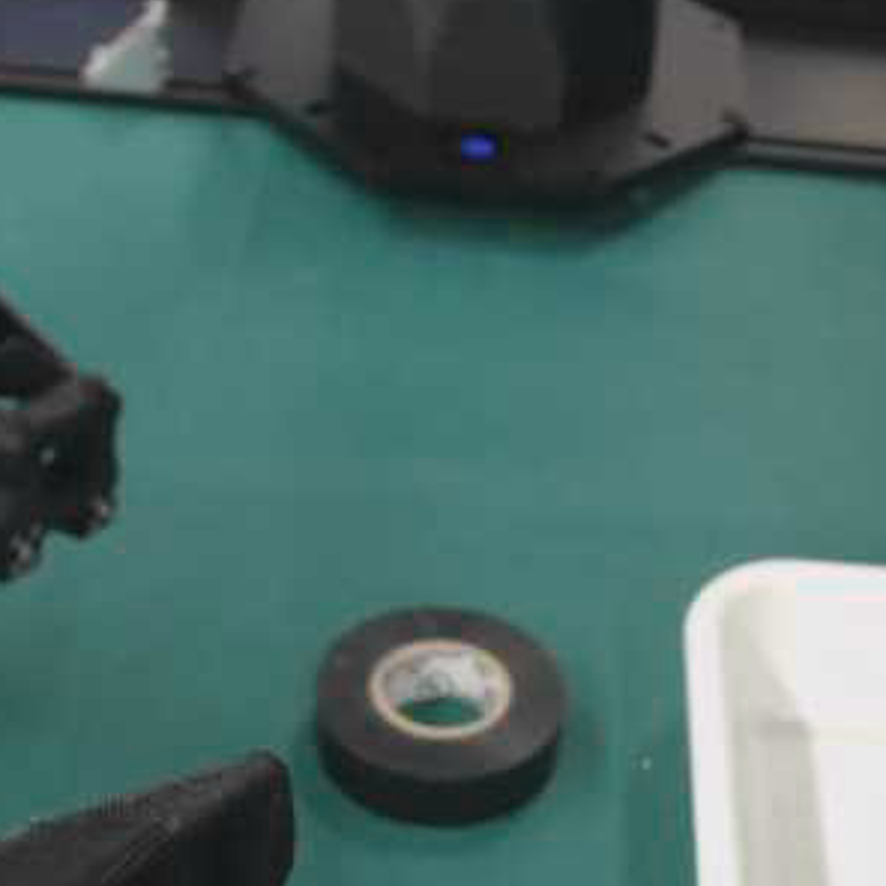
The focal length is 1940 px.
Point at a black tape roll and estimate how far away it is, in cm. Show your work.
Position in the image: (417, 770)
Edges: (318, 716), (564, 716)
Span in the image = 564 - 318 = 246 px
Physical span ≈ 6.3 cm
Distance = focal length × physical span / span in the image = 1940 × 6.3 / 246 = 49.7 cm
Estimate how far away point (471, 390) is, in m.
0.64
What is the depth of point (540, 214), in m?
0.72
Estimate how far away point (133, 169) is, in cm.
70.8
